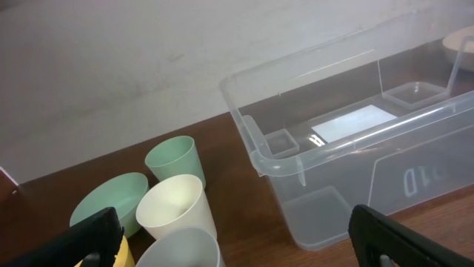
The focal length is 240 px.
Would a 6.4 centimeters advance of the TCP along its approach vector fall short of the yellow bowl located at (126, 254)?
Yes
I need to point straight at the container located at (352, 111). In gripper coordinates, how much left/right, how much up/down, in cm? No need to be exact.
Right by 22 centimeters and down by 9 centimeters
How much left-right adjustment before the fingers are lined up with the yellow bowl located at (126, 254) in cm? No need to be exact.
Left by 12 centimeters
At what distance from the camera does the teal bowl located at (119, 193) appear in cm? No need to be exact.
41 centimeters
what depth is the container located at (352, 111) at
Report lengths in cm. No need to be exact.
45 centimeters
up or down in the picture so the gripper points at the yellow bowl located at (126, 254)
Down
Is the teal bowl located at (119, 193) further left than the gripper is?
Yes
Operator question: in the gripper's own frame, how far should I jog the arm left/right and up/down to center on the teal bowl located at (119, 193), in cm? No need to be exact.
Left by 20 centimeters and down by 20 centimeters
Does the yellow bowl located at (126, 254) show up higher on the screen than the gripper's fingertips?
No
